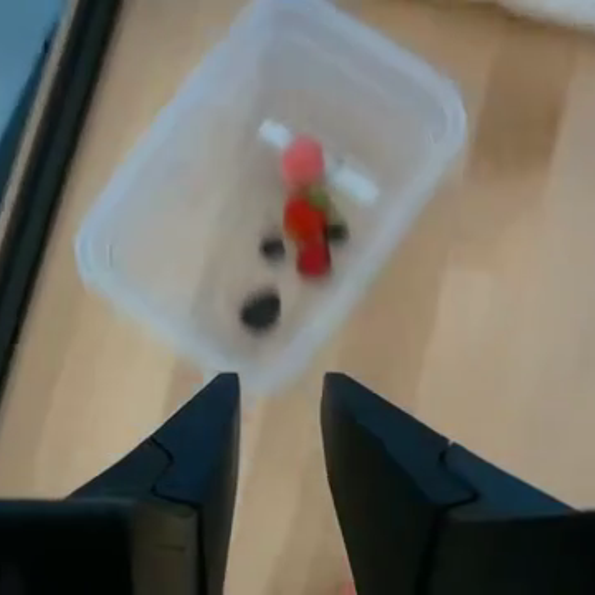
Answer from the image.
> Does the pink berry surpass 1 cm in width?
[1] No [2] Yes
[2] Yes
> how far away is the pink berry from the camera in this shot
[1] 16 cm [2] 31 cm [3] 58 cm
[2] 31 cm
